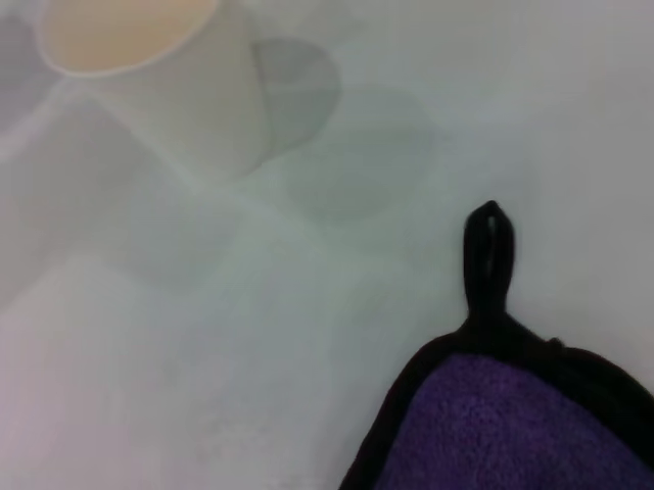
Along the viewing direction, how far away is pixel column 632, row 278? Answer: Approx. 22.1 cm.
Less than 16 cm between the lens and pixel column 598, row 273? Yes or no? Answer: No.
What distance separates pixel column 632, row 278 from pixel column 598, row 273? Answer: Approx. 1.1 cm.
